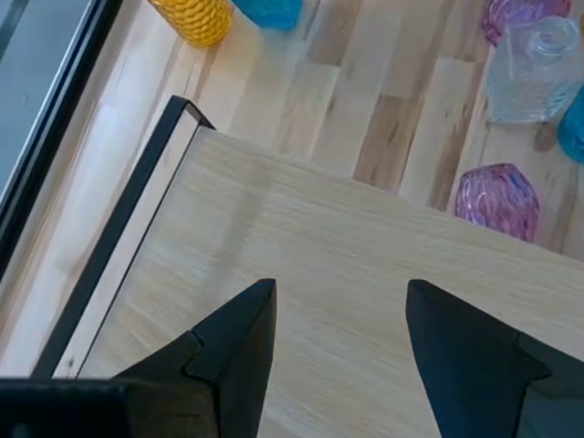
Q1. Could you estimate how far the spot at <216, 281> is from the camera? Tell me briefly.
A1. 236 mm.

Q2. How far away from the viewer does the spot at <198, 103> sit? Tell me briefly.
A2. Depth: 440 mm.

Q3. whats closer to the camera the spot at <311, 96> or the spot at <85, 333>
Answer in a sentence.
A3. That would be the spot at <85, 333>.

